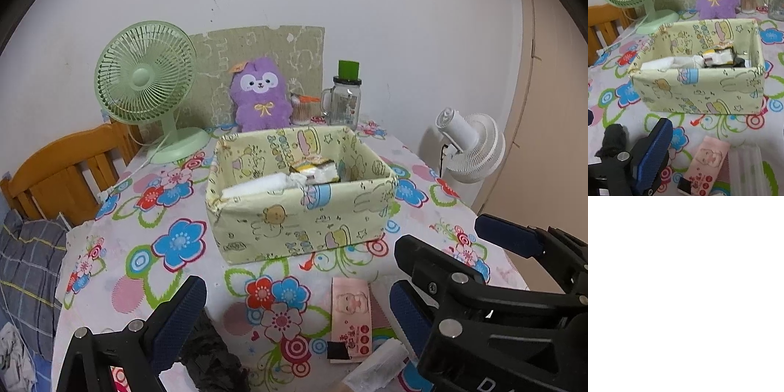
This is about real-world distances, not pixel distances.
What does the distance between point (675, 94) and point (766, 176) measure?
170 mm

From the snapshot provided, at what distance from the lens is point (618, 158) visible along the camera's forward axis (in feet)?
0.273

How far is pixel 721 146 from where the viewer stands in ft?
0.781

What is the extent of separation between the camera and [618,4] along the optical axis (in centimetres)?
46.3

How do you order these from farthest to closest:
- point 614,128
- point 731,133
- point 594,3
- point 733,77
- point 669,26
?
point 594,3
point 669,26
point 614,128
point 731,133
point 733,77

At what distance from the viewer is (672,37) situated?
35.4cm

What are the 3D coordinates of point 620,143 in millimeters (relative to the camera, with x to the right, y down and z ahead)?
(-108, 75, 262)

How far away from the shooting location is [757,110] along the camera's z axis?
0.246 m

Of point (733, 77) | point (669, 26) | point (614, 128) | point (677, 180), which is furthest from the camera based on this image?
point (669, 26)

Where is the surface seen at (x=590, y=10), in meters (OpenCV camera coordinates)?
(-0.506, -0.396, 0.693)

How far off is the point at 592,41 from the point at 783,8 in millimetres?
941

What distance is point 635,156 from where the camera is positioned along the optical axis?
0.085 meters

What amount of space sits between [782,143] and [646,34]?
1.696 feet

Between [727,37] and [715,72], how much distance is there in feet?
0.485

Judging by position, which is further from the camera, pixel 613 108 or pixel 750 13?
pixel 750 13

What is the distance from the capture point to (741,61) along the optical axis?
296 mm

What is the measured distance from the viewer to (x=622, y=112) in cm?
33.9

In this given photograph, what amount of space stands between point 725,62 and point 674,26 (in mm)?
139

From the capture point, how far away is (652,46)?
0.306m

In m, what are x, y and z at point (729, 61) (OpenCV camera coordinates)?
(0.070, -0.060, 0.271)

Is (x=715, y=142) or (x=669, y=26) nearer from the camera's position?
(x=715, y=142)

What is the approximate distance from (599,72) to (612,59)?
0.061 m
